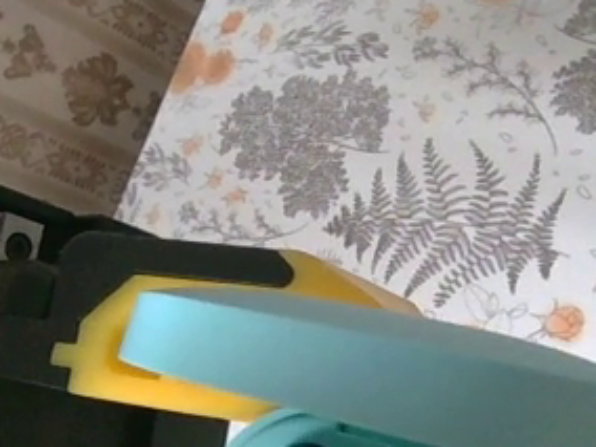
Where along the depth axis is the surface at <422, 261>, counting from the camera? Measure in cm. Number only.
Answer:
48.0
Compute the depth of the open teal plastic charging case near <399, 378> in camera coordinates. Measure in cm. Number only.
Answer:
7.7
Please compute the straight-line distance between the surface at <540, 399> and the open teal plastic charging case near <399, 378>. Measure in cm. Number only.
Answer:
1.3
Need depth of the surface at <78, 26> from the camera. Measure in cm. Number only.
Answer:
70.3
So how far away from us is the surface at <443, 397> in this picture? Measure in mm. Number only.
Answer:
76
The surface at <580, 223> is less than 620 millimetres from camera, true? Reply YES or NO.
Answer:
YES
